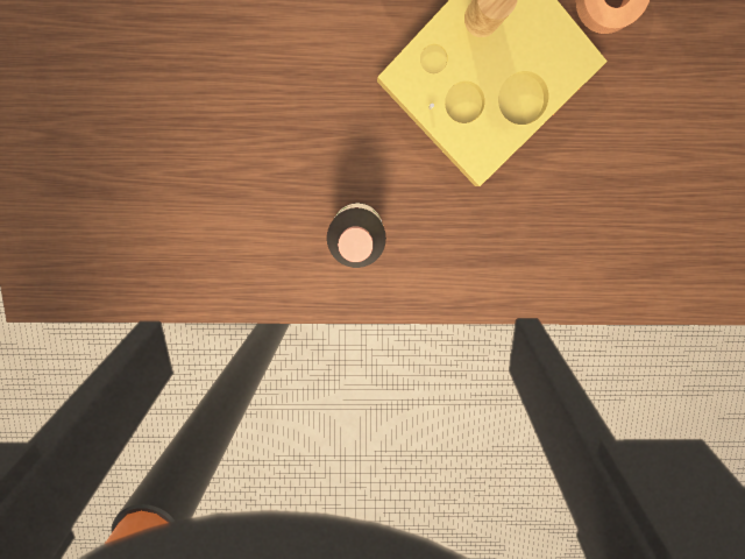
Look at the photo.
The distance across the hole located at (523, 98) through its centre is 5.4 cm.
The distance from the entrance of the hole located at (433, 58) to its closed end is 0.5 cm.
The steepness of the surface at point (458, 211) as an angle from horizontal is 0 degrees.
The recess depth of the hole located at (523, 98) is 1.4 cm.
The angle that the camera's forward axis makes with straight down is 13 degrees.
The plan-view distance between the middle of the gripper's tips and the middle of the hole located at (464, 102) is 16.5 cm.
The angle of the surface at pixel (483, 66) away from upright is 90 degrees.
